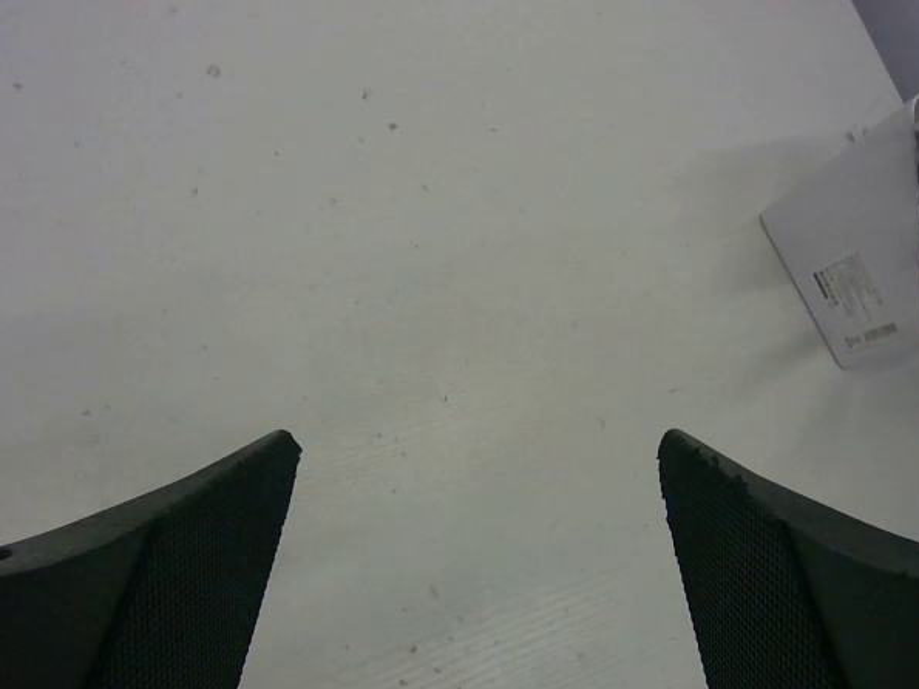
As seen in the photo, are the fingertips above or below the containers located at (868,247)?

Below

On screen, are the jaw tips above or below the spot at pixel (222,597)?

Above

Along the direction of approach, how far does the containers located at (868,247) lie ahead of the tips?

About 25.4 cm

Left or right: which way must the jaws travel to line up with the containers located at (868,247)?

Right

